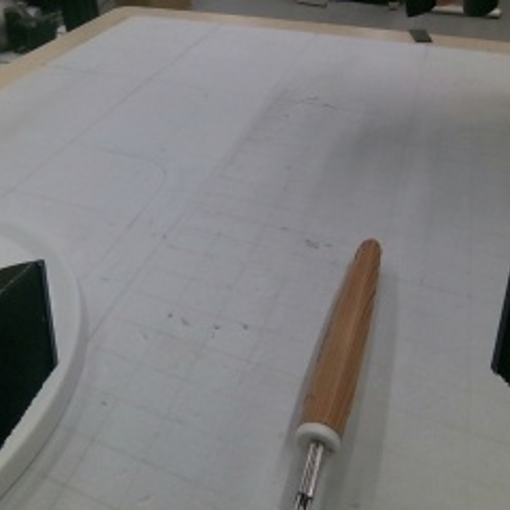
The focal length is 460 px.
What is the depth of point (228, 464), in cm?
17.8
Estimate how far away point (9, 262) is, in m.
0.251
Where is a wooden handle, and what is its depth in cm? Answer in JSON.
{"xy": [332, 387], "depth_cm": 17.6}
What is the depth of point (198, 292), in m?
0.247
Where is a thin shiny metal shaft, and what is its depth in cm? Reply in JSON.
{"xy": [315, 449], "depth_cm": 16.4}
